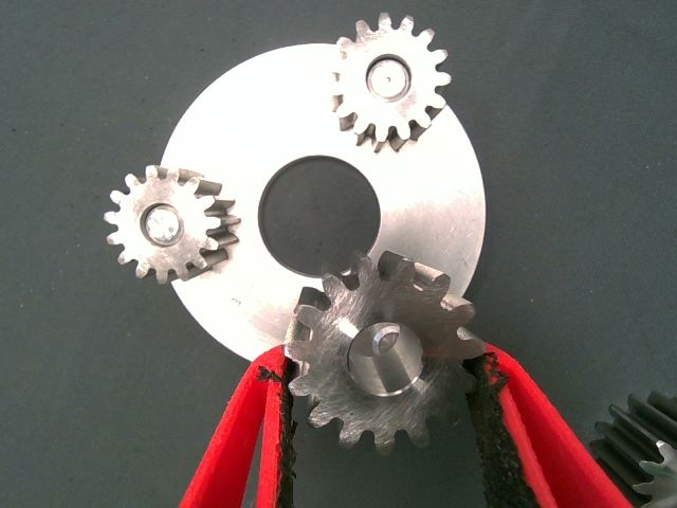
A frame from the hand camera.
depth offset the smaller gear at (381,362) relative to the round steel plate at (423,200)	-85 mm
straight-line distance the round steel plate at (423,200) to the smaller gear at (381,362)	98 mm
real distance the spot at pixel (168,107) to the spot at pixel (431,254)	126 mm
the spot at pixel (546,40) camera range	166 mm
